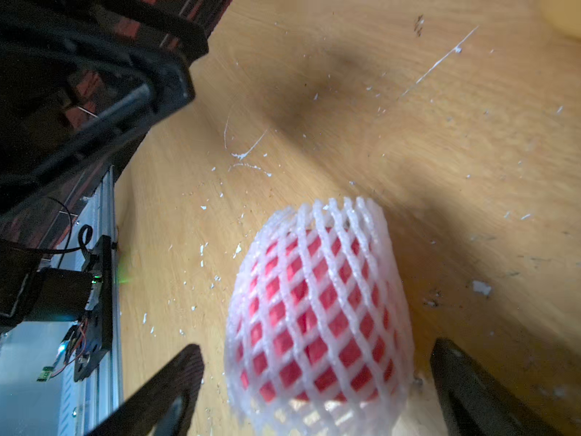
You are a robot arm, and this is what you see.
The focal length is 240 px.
dist the surface at (523, 257) to the surface at (251, 191)? Answer: 20.4 centimetres
I'm wondering how far the surface at (447, 146) is from the surface at (413, 184). Answer: 2.7 centimetres
Which lies at a shorter distance from the camera: the surface at (468, 108) or the surface at (523, 257)? Answer: the surface at (523, 257)
Which sits closer to the camera, the surface at (299, 48) or the surface at (413, 184), in this frame? Answer: the surface at (413, 184)
How far is the surface at (577, 168) from me, looking through this camera? Answer: 9.6 centimetres
